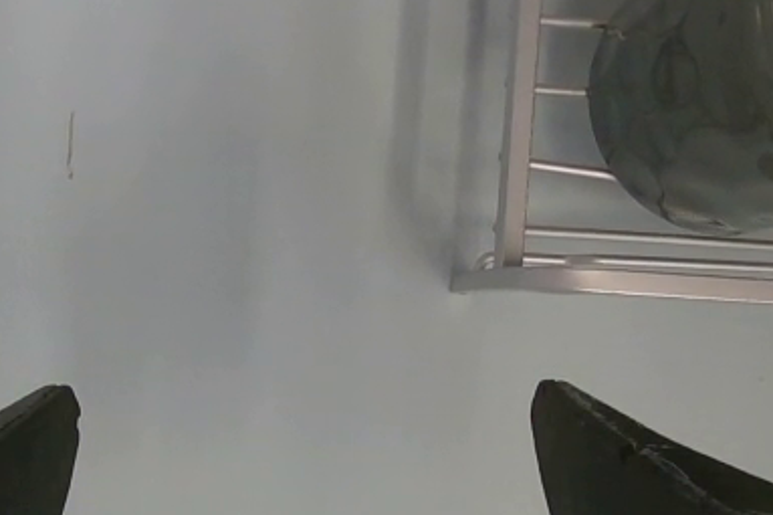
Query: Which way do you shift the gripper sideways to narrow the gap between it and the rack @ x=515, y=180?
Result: right
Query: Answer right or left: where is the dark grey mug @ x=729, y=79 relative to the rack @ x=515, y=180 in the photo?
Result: right
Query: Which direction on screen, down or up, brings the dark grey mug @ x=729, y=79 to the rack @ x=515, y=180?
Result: down
